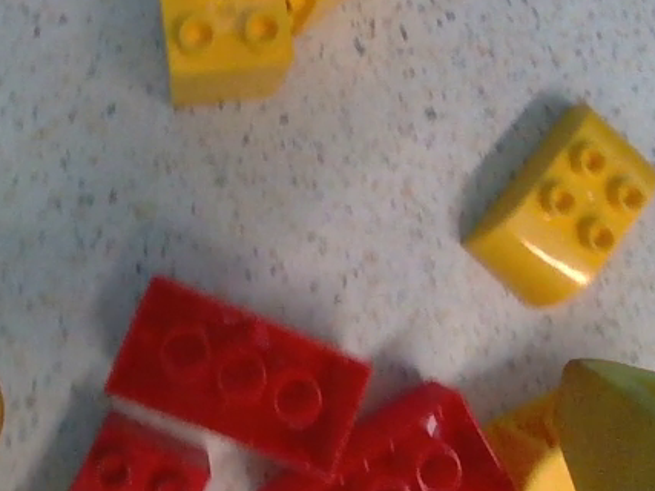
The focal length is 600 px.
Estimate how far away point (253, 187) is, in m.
0.183
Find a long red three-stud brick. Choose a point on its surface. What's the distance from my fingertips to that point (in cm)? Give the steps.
Where the fingertips would meet: pixel (274, 391), depth ≈ 9.3 cm
Long red three-stud brick: pixel (236, 370), depth ≈ 15.5 cm
Ahead = object depth - fingertip depth = 15.5 - 9.3 = 6.2 cm
Right of the fingertips ≈ -0.9 cm
Down from the fingertips ≈ 1.7 cm
Total distance = sqrt(ahead^2 + right^2 + down^2) = sqrt(6.2^2 + (-0.9)^2 + 1.7^2) = 6.5 cm
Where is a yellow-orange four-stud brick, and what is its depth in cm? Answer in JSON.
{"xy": [227, 23], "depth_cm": 14.9}
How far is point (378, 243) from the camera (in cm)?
18.7
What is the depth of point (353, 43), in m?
0.193
